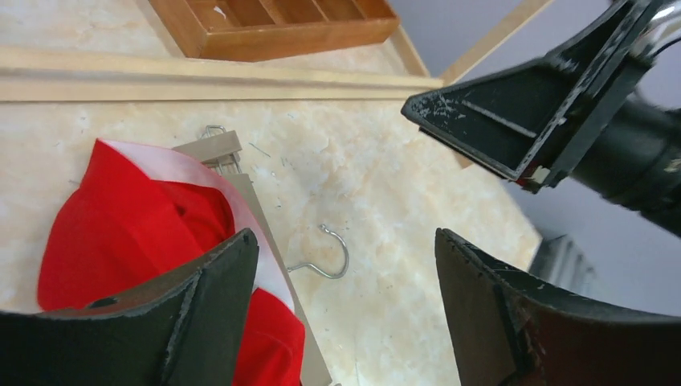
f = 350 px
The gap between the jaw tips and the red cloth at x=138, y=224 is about 14.0cm.
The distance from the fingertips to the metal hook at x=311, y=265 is 18.1cm.
